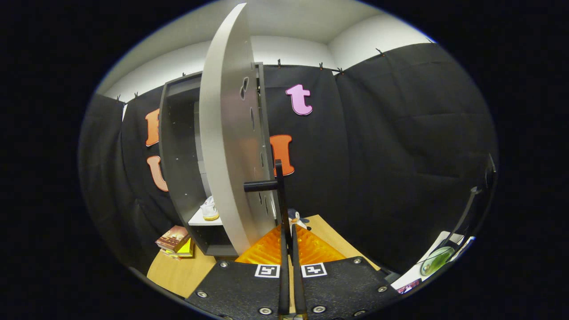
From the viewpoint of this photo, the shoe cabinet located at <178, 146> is 41.8 cm away.
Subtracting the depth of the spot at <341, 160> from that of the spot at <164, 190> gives -43.2 cm.
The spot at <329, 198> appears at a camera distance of 110.9 cm.
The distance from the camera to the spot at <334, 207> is 113.0 cm.
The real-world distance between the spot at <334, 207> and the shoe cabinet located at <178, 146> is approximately 116.4 cm.
